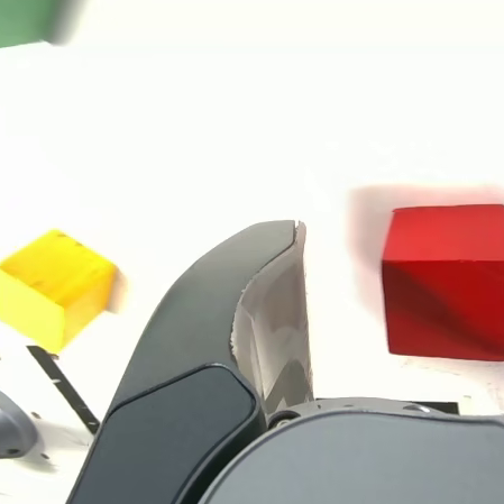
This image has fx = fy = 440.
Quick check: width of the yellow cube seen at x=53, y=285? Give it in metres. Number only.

0.053

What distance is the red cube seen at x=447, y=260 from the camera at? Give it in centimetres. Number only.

12.3

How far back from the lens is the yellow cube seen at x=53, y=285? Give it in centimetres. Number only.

21.0

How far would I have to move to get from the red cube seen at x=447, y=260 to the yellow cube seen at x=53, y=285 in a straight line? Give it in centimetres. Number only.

18.3

